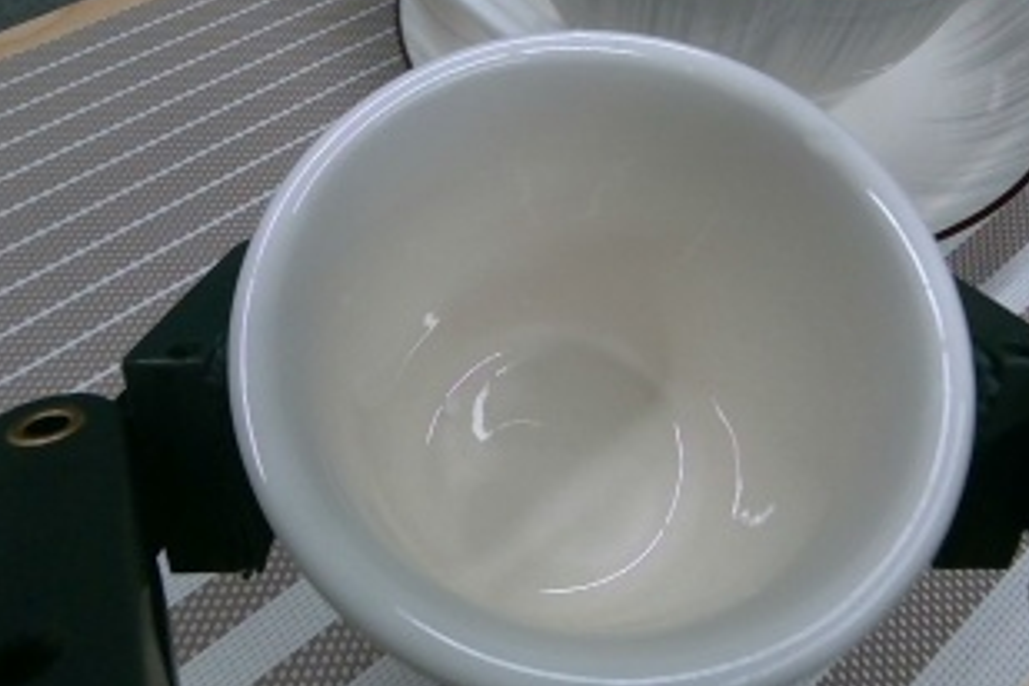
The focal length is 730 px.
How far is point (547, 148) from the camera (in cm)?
9.3
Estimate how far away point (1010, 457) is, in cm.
7.8
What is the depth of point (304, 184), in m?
0.080
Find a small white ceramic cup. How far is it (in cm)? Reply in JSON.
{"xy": [604, 394], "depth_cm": 10.7}
